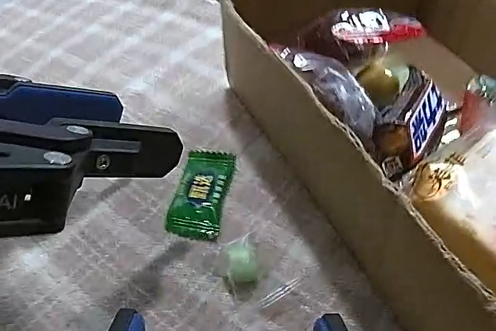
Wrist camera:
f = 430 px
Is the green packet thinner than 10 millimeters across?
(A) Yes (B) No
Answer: B
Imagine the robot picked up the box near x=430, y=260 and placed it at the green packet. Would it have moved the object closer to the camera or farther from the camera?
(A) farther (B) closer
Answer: A
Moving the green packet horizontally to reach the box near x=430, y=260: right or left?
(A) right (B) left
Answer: A
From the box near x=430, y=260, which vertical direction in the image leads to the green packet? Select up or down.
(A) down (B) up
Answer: B
